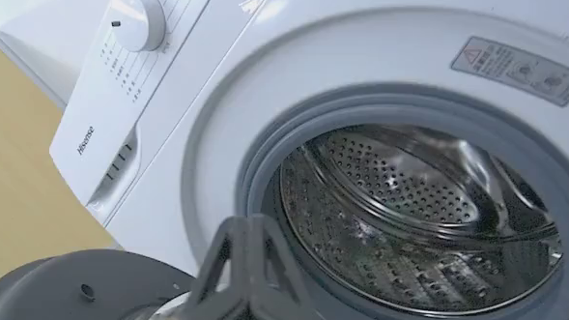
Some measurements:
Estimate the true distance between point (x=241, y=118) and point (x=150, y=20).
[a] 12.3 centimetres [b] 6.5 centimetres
a
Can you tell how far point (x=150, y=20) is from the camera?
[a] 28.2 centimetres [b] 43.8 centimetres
b
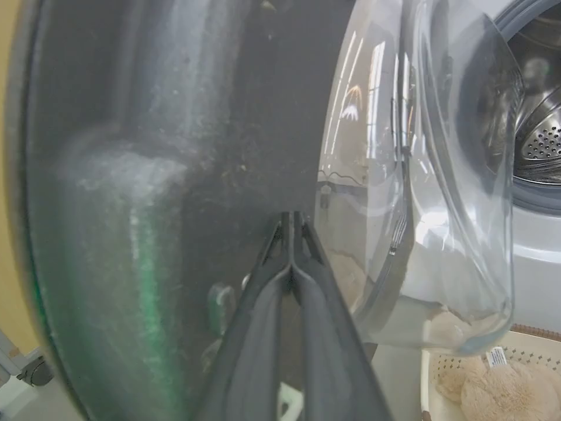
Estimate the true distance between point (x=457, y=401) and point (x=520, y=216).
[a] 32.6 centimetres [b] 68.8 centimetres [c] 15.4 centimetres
a
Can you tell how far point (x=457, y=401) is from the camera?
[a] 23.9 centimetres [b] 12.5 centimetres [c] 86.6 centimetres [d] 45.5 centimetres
d
